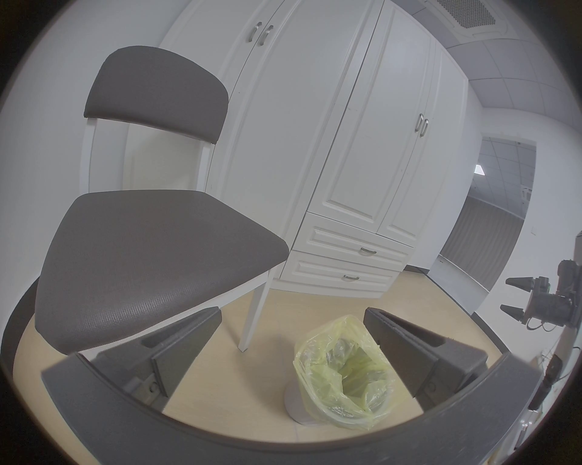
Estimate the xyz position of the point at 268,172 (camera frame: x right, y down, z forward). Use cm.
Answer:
(-8.0, -22.0, 54.6)

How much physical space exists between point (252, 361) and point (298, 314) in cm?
31.4

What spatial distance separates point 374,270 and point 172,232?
96.5cm

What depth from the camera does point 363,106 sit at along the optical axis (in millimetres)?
477

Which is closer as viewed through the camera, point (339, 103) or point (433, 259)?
point (339, 103)

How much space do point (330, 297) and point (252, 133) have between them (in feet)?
2.979

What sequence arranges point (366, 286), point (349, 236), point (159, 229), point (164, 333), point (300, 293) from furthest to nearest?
point (366, 286), point (300, 293), point (349, 236), point (159, 229), point (164, 333)

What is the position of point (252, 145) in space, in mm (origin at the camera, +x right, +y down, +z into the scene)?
(-134, -305, 496)

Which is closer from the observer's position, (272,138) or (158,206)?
(158,206)

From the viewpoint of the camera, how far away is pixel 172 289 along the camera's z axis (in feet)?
0.413

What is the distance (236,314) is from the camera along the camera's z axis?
58.6 cm

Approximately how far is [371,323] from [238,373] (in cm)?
52.7

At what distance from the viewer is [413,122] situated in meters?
0.518

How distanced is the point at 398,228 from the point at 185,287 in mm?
935

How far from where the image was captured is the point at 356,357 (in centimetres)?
32.8

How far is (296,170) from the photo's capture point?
1.831 feet

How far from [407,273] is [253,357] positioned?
207.9 cm

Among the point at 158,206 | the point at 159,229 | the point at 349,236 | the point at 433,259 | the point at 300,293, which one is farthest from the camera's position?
the point at 433,259

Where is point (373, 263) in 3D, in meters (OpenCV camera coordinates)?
(0.469, 0.174, 0.820)

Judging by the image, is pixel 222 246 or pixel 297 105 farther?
pixel 297 105

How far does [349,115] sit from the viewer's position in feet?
1.611

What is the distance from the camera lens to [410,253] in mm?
852

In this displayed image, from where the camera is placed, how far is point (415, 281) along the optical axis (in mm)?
1562
